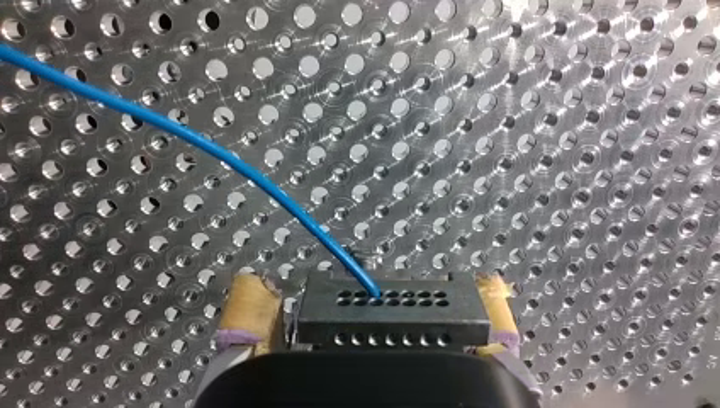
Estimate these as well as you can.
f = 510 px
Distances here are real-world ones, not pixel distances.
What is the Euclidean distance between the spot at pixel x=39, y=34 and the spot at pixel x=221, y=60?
About 7.4 centimeters.
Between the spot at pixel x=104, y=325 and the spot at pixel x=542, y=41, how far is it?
Roughly 25.4 centimeters in a straight line.
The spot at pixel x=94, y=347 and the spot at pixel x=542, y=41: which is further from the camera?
The spot at pixel x=94, y=347, by depth.
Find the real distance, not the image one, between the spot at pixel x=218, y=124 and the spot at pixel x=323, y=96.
It comes to 4.9 centimeters.
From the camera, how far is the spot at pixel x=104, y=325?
Somewhere near 26.5 centimeters.
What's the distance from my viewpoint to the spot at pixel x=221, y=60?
Depth: 22.0 centimeters.
